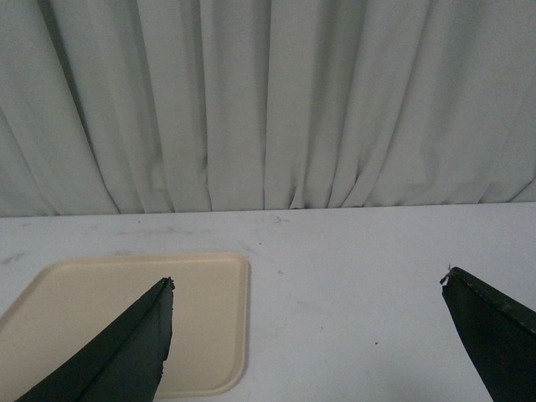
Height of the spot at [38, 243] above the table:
0.0 centimeters
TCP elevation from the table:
26.4 centimeters
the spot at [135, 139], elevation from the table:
16.2 centimeters
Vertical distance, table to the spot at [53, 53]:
28.9 centimeters
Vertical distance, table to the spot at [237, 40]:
30.0 centimeters
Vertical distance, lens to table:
33.5 centimeters
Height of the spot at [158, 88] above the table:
24.0 centimeters
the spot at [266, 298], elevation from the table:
0.0 centimeters
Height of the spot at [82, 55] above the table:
28.5 centimeters
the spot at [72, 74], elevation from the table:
25.9 centimeters
